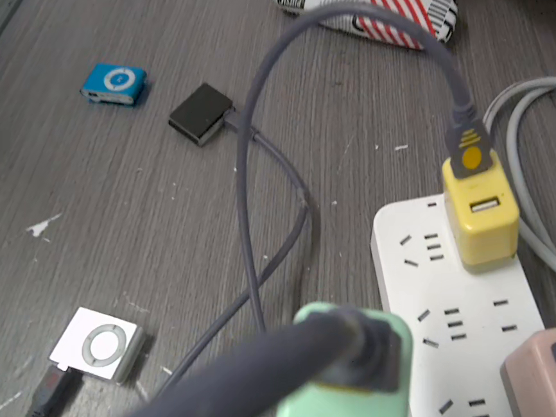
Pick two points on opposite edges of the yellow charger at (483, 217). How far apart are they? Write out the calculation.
True size ≈ 4.2 cm
Opposite edges: (474, 174), (494, 262)
Apparent size = √((494 - 474)² + (262 - 174)²) = 90 px
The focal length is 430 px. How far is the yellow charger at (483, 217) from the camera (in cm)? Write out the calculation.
Depth = focal length · true size / apparent size = 430 · 4.2 / 90 = 20.1 cm
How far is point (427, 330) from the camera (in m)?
0.217
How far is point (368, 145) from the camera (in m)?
0.312
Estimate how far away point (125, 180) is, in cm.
29.4
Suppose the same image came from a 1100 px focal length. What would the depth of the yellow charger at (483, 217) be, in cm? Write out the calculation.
Depth = focal length · true size / apparent size = 1100 · 4.2 / 90 = 51.3 cm
